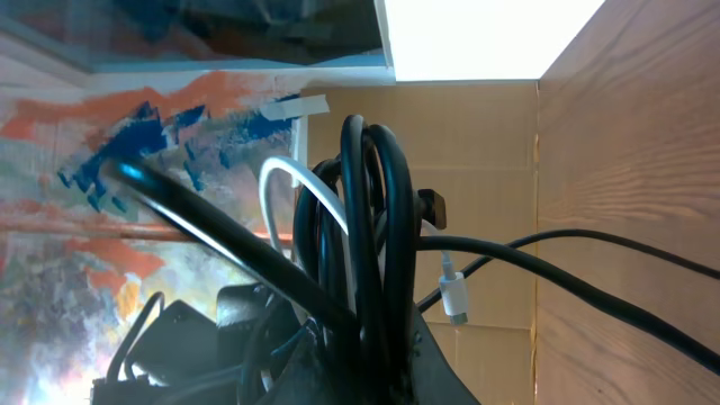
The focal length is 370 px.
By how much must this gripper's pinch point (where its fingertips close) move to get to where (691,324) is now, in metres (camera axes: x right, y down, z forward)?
(0.347, 0.094, 0.280)

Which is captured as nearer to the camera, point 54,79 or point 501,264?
point 501,264

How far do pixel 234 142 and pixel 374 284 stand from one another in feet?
3.327

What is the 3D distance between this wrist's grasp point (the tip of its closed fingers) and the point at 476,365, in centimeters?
91.2

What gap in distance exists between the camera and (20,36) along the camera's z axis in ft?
3.060

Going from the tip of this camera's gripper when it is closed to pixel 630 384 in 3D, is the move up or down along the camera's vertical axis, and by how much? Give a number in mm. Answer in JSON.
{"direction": "down", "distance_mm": 206}

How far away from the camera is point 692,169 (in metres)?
0.380

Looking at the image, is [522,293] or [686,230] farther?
[522,293]

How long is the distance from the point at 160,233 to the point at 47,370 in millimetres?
544

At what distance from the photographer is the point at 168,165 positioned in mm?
1046

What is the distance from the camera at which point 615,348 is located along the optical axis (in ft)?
1.678

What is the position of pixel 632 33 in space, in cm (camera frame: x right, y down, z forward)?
(37.9, -22.9, 49.5)

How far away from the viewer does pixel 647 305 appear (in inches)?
17.48

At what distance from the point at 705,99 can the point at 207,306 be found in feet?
3.494

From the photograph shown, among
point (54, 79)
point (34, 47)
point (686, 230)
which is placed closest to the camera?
point (686, 230)

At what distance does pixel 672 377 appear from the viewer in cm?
40.0

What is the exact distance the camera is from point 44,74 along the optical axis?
1.015m

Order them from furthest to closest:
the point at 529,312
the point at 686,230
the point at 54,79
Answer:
the point at 54,79
the point at 529,312
the point at 686,230

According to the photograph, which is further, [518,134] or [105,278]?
[105,278]

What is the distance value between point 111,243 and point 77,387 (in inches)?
17.03

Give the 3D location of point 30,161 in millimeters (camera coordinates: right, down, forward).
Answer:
(-1010, -121, 1121)

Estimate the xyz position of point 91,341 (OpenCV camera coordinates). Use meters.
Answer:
(-0.772, 0.411, 1.053)

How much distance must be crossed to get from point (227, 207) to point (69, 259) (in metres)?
0.531

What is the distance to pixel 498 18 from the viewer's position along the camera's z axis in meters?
0.652

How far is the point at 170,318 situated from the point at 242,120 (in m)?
0.847

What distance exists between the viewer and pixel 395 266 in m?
0.080

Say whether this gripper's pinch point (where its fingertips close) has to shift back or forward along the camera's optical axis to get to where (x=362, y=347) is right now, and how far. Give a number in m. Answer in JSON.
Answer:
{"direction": "back", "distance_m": 0.020}
